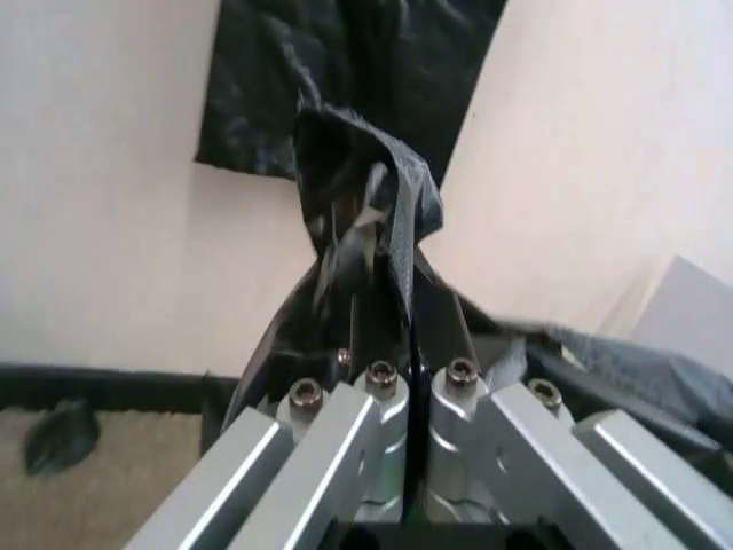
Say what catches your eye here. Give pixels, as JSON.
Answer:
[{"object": "bag", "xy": [360, 196]}]

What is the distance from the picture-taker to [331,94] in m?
0.46

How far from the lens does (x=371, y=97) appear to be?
47.8 cm
